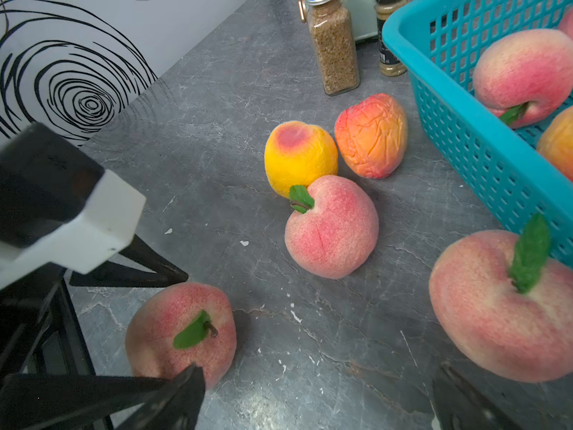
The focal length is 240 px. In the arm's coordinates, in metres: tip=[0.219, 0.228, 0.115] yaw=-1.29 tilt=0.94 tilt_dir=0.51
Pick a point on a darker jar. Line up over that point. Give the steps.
Darker jar: pixel (393, 67)
Spot straight below the gripper: (361, 343)
Error right in the image ≈ 0.059 m
Error up in the image ≈ 0.303 m
Image right, in the arm's axes = (cos(yaw), sin(yaw)) = (cos(-1.29), sin(-1.29)) = (0.277, -0.961)
Image up, in the arm's axes = (-sin(yaw), cos(yaw)) = (0.961, 0.277)
Move = error right × image right + error up × image up = 0.059 × (0.277, -0.961) + 0.303 × (0.961, 0.277) = (0.308, 0.027) m
Goal = tip + move = (0.219, 0.228) + (0.308, 0.027) = (0.527, 0.255) m
Length of the move = √(0.308² + 0.027²) = 0.309 m
Already lined up (within 0.02 m)? 0.309 ≥ 0.02, so no
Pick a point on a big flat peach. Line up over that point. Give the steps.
Big flat peach: pixel (514, 309)
Spot straight below the gripper: (361, 343)
Error right in the image ≈ 0.087 m
Error up in the image ≈ 0.018 m
Image right, in the arm's axes = (cos(yaw), sin(yaw)) = (cos(-1.29), sin(-1.29)) = (0.277, -0.961)
Image up, in the arm's axes = (-sin(yaw), cos(yaw)) = (0.961, 0.277)
Move = error right × image right + error up × image up = 0.087 × (0.277, -0.961) + 0.018 × (0.961, 0.277) = (0.041, -0.079) m
Goal = tip + move = (0.219, 0.228) + (0.041, -0.079) = (0.260, 0.149) m
Length of the move = √(0.041² + (-0.079)²) = 0.089 m
Already lined up (within 0.02 m)? 0.089 ≥ 0.02, so no
